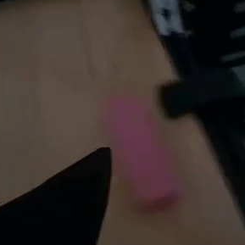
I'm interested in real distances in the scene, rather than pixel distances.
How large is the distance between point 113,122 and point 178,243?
88mm

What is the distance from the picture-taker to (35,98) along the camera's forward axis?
0.22 meters

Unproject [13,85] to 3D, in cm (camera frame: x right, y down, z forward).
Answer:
(-8.6, -3.0, 22.9)

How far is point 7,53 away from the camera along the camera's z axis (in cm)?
25.4

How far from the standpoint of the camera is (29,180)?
180 millimetres

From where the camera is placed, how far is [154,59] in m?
0.22

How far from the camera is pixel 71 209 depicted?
7.0cm

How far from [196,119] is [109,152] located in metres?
0.10

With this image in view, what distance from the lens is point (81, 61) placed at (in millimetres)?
233

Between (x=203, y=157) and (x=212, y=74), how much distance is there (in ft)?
0.21

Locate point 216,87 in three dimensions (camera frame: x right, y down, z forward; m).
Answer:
(0.066, -0.024, 0.187)

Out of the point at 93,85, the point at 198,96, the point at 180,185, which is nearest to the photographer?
the point at 180,185

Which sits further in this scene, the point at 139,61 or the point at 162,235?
the point at 139,61

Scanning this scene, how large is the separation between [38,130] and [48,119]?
0.40 inches

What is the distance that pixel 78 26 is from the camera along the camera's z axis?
0.26 m

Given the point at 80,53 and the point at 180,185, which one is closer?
the point at 180,185

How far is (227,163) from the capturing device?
0.16 m

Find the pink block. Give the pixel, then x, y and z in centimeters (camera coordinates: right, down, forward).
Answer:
(140,154), at (1.2, 2.0, 17.6)
